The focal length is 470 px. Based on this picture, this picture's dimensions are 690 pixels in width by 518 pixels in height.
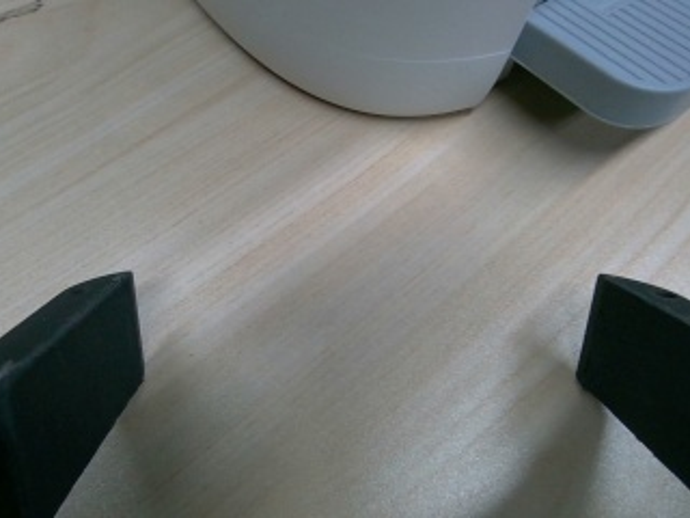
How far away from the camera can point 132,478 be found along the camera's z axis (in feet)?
0.282

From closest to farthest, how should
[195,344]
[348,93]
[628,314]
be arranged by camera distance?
[628,314], [195,344], [348,93]

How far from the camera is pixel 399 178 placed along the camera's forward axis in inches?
4.78

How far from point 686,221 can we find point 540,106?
47 millimetres

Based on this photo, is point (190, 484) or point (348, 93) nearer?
point (190, 484)

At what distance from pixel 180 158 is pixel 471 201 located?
76 millimetres

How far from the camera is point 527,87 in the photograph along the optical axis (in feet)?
0.453

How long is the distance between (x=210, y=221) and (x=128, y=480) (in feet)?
0.191

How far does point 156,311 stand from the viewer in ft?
0.333

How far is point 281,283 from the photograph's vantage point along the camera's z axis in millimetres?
106

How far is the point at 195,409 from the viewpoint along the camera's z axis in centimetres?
9.2

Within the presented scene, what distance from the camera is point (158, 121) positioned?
127 millimetres

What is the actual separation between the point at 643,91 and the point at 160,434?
120mm

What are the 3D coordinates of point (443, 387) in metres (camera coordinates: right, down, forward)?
(0.020, 0.026, 0.097)

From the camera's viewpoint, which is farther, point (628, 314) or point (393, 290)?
point (393, 290)

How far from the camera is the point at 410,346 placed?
0.101 metres

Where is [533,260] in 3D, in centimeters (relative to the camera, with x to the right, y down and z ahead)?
(4.4, 0.0, 11.2)

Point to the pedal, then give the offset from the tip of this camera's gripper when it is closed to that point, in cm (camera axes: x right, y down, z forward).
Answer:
[650,48], offset (6.3, -5.3, -0.9)
